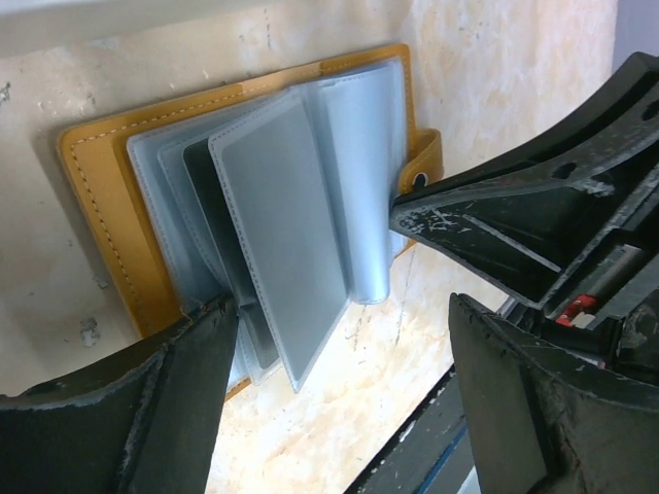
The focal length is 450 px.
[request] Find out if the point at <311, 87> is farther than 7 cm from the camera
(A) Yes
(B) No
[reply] (A)
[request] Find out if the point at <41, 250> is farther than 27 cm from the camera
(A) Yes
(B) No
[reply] (B)
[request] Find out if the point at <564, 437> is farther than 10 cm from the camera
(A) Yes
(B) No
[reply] (B)
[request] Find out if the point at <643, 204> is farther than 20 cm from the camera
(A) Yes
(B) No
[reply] (B)
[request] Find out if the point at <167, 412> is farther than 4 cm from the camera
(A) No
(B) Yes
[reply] (B)
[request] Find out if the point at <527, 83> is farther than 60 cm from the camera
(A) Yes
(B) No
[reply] (B)
